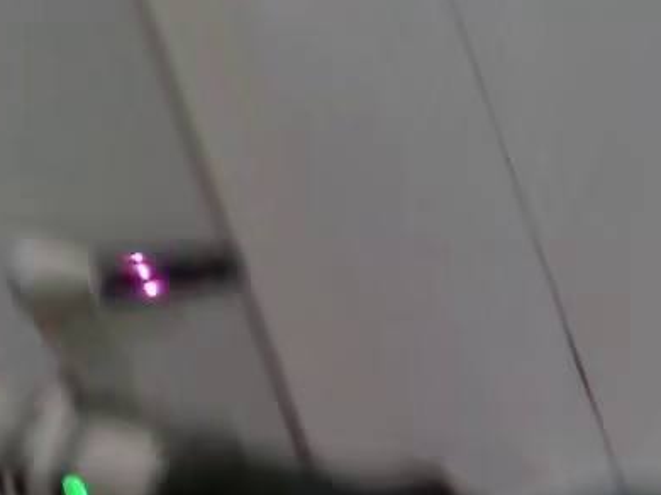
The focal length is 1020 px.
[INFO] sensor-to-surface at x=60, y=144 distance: 1465 mm
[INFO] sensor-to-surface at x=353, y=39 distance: 871 mm
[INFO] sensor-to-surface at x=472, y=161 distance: 767 mm
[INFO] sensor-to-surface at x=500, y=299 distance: 800 mm
